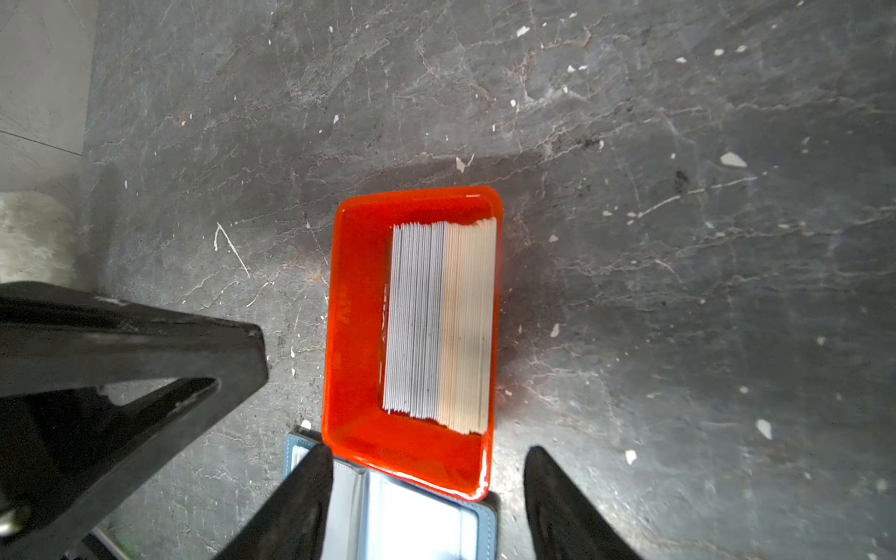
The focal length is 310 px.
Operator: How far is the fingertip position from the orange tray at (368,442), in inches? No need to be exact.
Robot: 4 inches
